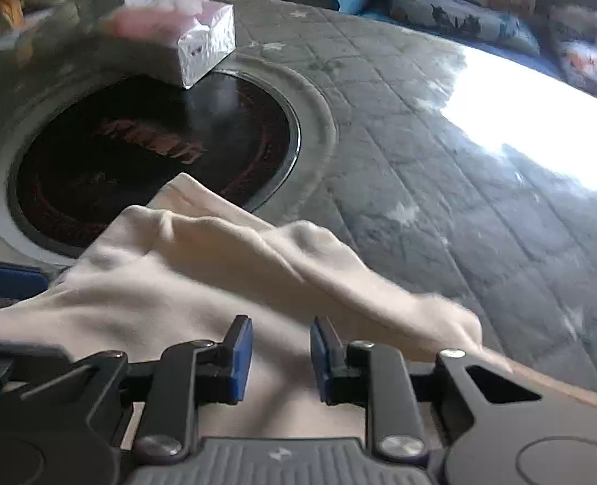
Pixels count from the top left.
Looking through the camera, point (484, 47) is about 123.3 centimetres away.
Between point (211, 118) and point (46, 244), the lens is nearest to point (46, 244).
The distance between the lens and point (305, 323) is 18.6 centimetres.
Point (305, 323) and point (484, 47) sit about 143.1 centimetres from each other.
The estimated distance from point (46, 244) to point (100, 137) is 11.6 centimetres.
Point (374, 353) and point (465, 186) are 22.1 centimetres apart.
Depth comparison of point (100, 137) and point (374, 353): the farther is point (100, 137).
